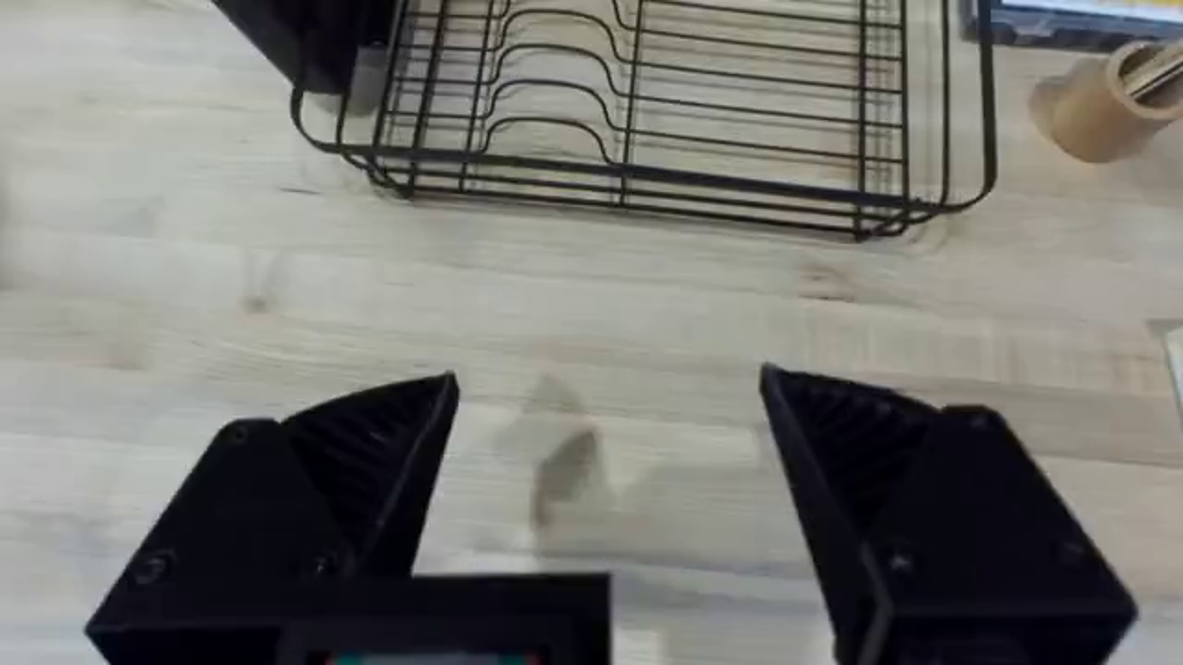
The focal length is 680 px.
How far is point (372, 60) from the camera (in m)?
0.495
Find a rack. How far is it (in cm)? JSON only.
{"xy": [646, 93], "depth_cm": 49.2}
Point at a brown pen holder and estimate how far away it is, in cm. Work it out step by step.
Pixel: (1109, 93)
Opposite edges: (1089, 61), (1140, 149)
Span in the image = √((1140 − 1089)² + (149 − 61)²) = 102 px
Real span ≈ 6.9 cm
Distance from the camera = focal length × real span / span in the image = 680 × 6.9 / 102 = 46.0 cm
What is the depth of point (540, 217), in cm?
46.9
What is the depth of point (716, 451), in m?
0.428
